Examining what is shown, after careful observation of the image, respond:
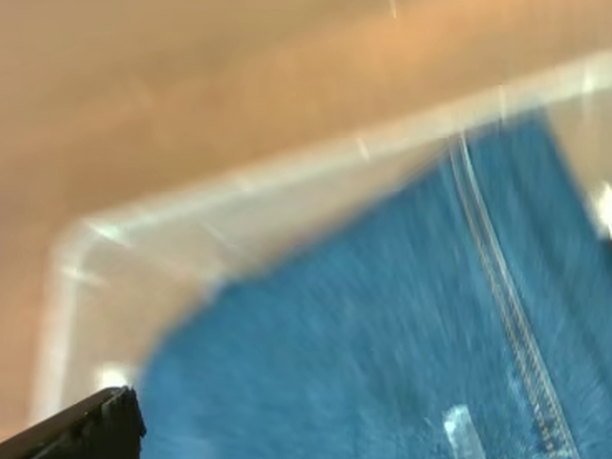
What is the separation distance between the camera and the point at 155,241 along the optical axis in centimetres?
42.0

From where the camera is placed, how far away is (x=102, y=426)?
0.091 m

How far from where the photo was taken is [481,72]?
0.450m

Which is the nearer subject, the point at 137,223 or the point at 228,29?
the point at 137,223

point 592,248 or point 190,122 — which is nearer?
point 592,248

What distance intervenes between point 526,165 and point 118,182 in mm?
498

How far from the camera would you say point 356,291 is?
287 mm

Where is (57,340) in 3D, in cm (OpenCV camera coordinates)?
(-16.5, 7.5, 39.4)

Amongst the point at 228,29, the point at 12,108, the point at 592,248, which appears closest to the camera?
the point at 592,248

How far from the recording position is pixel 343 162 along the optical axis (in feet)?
1.052

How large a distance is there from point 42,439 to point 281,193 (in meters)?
0.279

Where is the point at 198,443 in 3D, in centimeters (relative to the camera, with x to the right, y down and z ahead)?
(-5.8, 11.9, 31.3)

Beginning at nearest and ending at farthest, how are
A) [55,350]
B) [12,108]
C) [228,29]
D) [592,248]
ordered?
1. [592,248]
2. [55,350]
3. [228,29]
4. [12,108]

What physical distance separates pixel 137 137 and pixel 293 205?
35.6 cm

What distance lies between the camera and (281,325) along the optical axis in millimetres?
311

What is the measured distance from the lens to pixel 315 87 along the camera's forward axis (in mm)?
543

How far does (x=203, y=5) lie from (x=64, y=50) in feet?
0.572

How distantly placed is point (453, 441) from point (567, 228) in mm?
111

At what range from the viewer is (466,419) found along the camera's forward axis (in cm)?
23.1

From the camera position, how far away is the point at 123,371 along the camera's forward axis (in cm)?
41.6

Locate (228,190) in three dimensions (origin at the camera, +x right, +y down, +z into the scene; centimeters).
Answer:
(-4.8, -2.5, 36.1)

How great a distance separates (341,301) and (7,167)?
0.636 meters

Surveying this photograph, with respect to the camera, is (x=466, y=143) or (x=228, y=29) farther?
(x=228, y=29)
